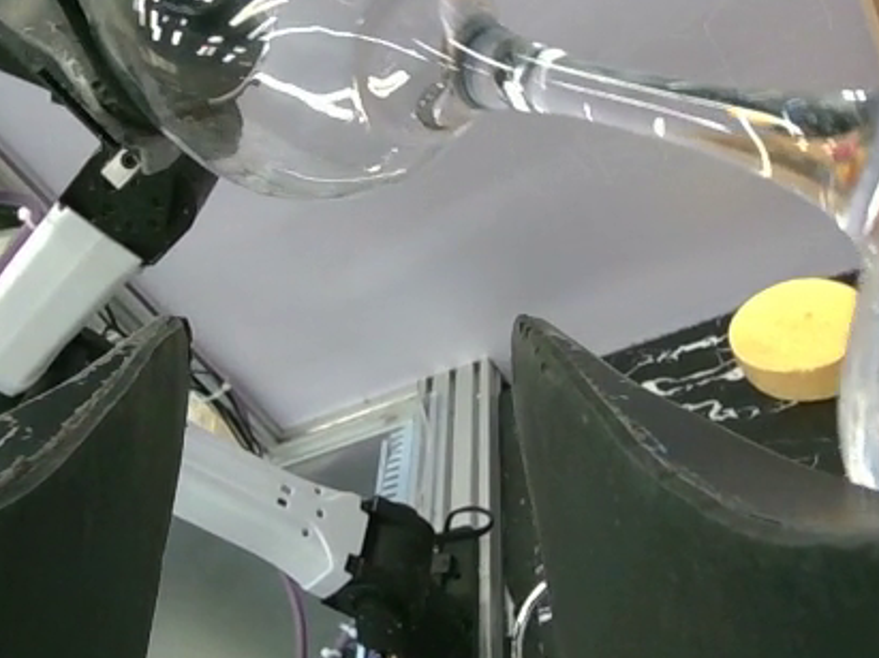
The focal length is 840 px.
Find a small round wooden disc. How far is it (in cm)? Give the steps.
Pixel: (790, 336)
Edges: (776, 398), (799, 280)
Size in the image = √((799 − 776)² + (398 − 280)²) = 120 px
Real size ≈ 10.2 cm
Depth = focal length × real size / size in the image = 840 × 10.2 / 120 = 71.4 cm
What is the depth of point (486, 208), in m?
0.797
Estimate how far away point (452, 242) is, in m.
0.827
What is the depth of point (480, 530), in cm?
73.9
